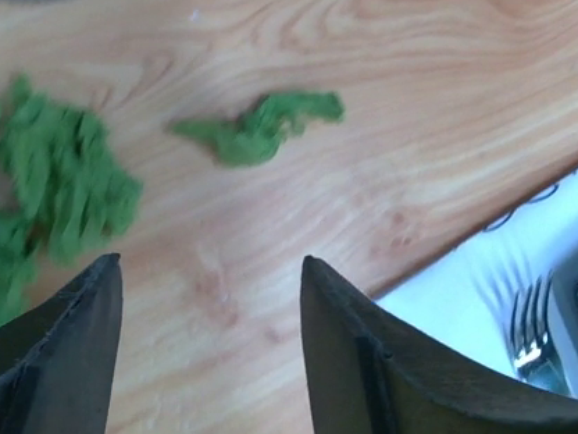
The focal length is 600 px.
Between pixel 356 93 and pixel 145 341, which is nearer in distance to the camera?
pixel 145 341

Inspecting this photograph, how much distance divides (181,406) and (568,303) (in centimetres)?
18.7

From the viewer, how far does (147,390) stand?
24.2 centimetres

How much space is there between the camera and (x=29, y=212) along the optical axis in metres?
0.206

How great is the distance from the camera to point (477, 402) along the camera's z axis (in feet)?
0.230

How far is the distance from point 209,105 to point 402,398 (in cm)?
19.6

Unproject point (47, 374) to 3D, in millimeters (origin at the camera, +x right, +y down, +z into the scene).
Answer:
(-32, 21, 77)

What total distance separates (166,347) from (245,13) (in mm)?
145

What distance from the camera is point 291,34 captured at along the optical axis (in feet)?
0.863

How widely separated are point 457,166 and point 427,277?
55mm

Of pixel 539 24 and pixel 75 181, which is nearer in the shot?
pixel 75 181

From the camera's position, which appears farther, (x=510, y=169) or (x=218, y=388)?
(x=510, y=169)

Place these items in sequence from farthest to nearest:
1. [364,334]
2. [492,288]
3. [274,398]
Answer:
1. [492,288]
2. [274,398]
3. [364,334]

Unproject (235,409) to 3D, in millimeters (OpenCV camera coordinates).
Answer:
(-23, 81, 255)

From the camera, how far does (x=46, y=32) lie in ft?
0.745

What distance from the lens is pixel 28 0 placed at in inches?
8.84

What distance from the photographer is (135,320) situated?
24.0 centimetres

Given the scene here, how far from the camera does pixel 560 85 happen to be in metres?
0.312

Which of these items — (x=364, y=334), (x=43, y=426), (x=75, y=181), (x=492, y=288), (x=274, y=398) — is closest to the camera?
(x=43, y=426)

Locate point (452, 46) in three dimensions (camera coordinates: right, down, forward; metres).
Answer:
(0.076, -0.080, 0.291)

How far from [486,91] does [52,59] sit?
0.200 meters

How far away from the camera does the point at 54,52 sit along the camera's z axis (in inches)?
8.99

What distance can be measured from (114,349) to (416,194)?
18.4 cm
